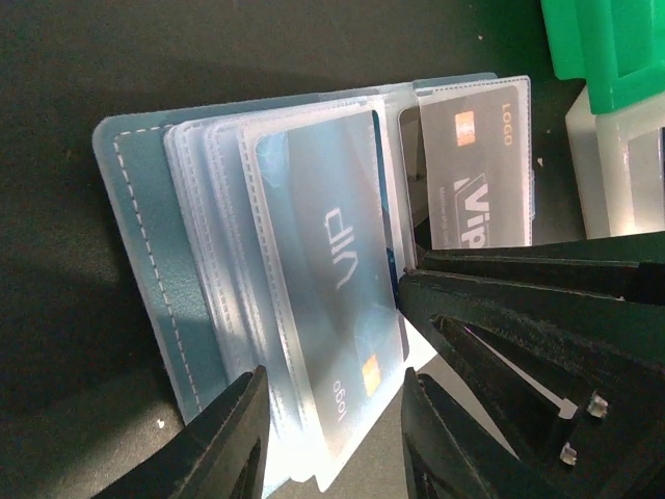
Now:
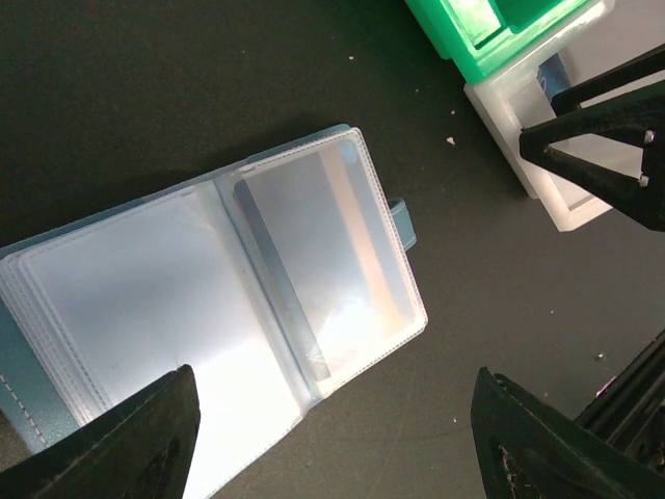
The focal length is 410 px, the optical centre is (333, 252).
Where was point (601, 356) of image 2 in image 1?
hidden
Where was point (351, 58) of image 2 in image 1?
[480, 38]
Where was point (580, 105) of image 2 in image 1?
out of view
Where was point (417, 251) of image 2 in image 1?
hidden
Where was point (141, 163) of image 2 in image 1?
[248, 86]
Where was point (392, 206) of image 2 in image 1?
hidden
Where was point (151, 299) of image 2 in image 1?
[238, 272]
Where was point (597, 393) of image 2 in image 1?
hidden
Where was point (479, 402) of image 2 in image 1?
on the gripper
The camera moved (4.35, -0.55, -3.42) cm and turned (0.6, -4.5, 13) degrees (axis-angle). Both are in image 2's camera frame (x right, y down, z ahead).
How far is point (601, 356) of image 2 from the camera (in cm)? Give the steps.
Match in image 1: hidden, so can't triangulate
Estimated depth ≈ 35.6 cm
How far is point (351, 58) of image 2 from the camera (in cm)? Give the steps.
Match in image 1: (480, 38)
Lens distortion: small
With the camera's turn undone = (480, 38) rotated by (-0.6, 4.5, -13) degrees = (463, 6)
Parallax in x = 463 - 351 = 112 px
Pixels from centre = 463 - 333 = 130 px
Depth = (focal length × move right - pixels from centre × move ahead) / parallax = (410 × 4.35 - 130 × (-3.42)) / 112 = (1783.5 - (-444.6)) / 112 = 2228.1 / 112 = 19.9 cm
